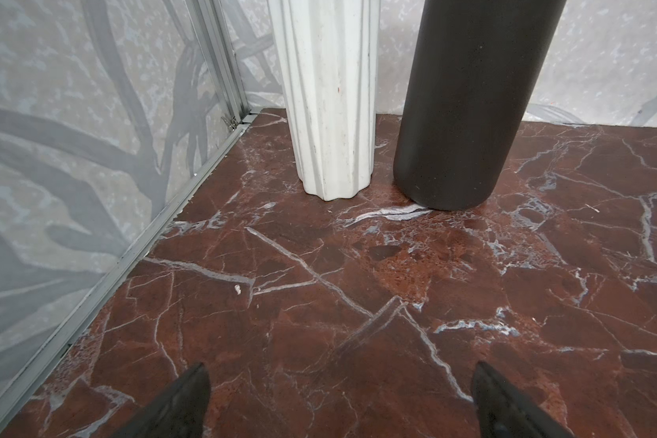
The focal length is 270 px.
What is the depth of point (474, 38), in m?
0.17
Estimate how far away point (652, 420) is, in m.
0.14
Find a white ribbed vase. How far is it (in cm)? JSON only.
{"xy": [323, 22], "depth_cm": 16.9}
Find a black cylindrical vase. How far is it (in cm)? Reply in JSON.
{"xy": [484, 37], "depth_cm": 16.4}
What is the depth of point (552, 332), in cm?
17.7
